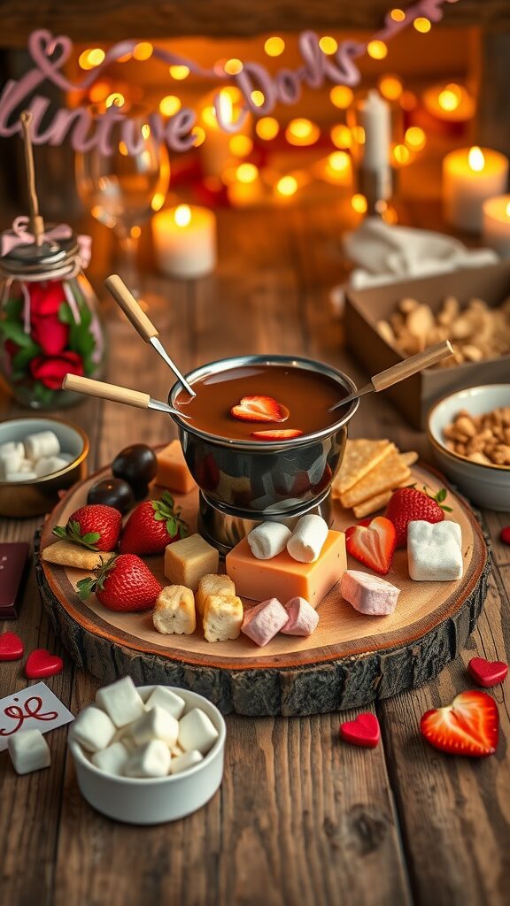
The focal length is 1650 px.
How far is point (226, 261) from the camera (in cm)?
205.9
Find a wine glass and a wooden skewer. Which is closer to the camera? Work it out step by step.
Wine glass: pixel (124, 191), depth ≈ 182.4 cm
Wooden skewer: pixel (31, 180), depth ≈ 155.1 cm
Depths: 155.1 < 182.4
Closer to the camera: wooden skewer
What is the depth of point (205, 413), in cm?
132.6
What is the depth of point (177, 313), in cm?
192.7
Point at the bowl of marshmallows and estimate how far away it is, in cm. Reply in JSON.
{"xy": [147, 752], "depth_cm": 115.2}
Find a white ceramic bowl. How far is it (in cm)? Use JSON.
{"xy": [154, 789], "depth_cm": 115.5}
